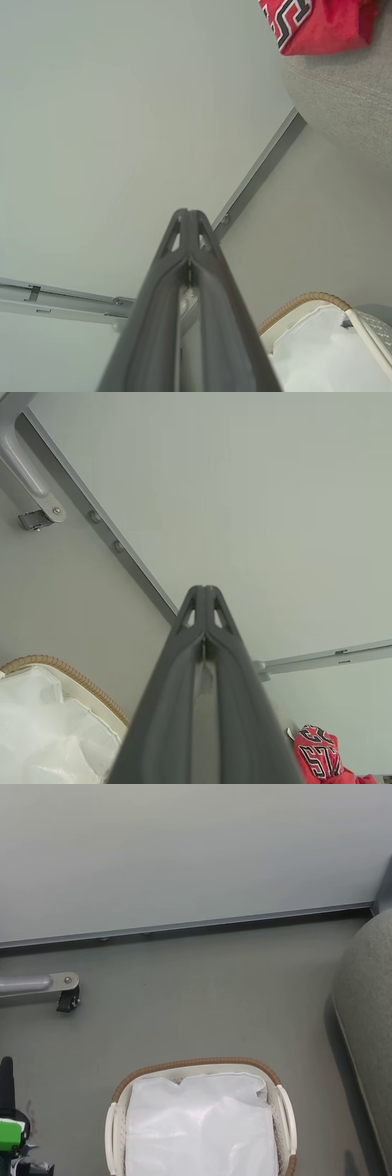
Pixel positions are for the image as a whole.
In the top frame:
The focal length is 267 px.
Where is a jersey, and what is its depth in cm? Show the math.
Position in the image: (311, 24)
Edge pixels: (271, 27), (373, 27)
Size in pixels = 373 - 271 = 102 px
Real size ≈ 8.1 cm
Depth = focal length × real size / size in pixels = 267 × 8.1 / 102 = 21.2 cm
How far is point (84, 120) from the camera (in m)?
0.580
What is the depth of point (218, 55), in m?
0.556
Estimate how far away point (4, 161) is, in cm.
59.2
